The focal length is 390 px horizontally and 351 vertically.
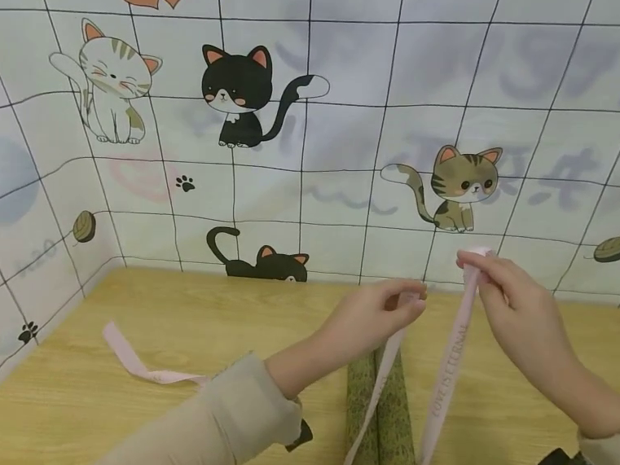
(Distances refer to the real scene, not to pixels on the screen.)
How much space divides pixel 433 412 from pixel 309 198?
39.8 centimetres

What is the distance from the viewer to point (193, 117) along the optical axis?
1.938 ft

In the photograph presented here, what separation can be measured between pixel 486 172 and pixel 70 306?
2.434 ft

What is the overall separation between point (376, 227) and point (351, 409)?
0.330 m

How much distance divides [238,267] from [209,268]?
2.77 inches

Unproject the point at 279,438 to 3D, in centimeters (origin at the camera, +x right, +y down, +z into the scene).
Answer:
(-2.5, 18.6, 32.1)

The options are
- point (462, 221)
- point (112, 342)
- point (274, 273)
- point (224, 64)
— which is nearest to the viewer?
point (224, 64)

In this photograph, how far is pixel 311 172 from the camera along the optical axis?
63.8cm

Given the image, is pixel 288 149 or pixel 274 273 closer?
pixel 288 149

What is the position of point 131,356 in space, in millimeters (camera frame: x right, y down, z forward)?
(-266, 206, 581)

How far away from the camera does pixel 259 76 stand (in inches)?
21.90

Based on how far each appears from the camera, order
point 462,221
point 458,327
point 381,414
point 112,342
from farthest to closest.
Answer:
point 462,221, point 112,342, point 381,414, point 458,327

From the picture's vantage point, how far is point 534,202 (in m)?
0.642

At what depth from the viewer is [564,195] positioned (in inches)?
24.70

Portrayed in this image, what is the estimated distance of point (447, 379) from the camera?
39.7 centimetres

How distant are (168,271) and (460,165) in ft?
1.933

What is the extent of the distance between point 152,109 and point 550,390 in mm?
613

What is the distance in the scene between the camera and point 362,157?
61.4 centimetres

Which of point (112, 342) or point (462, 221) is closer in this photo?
point (112, 342)

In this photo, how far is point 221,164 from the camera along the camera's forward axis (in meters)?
0.642

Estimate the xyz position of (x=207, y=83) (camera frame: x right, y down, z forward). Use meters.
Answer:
(-0.151, -0.243, 0.558)

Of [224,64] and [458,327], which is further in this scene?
[224,64]

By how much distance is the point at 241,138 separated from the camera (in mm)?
612
